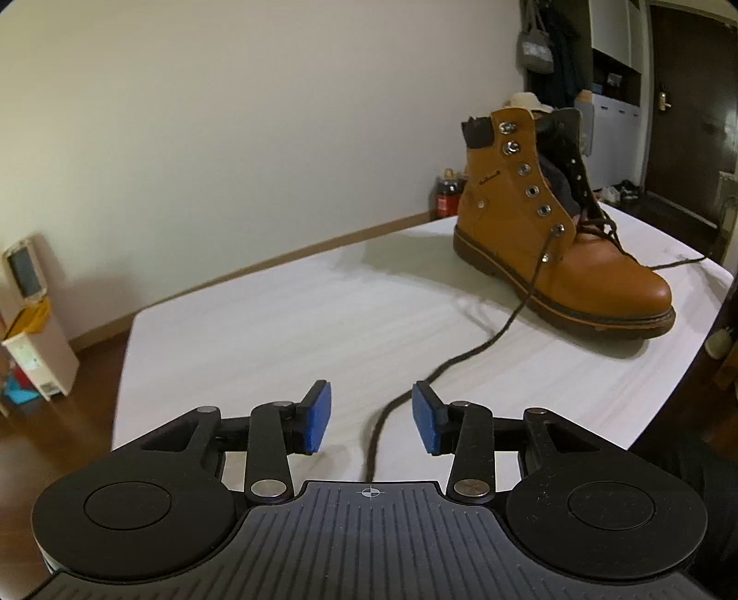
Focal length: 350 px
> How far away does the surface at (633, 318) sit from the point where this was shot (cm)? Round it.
24 cm.
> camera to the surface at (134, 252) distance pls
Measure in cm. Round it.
135 cm.
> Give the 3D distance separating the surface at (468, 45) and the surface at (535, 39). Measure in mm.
564 mm.
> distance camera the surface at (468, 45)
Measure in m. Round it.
1.58 m.
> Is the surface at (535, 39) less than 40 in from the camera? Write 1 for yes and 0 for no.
0
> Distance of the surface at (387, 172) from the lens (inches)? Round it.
71 in.
